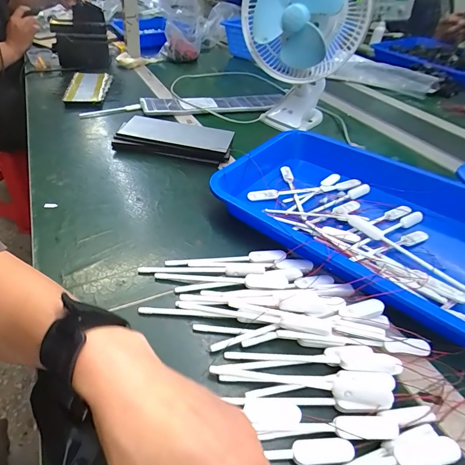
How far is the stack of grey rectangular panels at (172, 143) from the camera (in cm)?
60.5
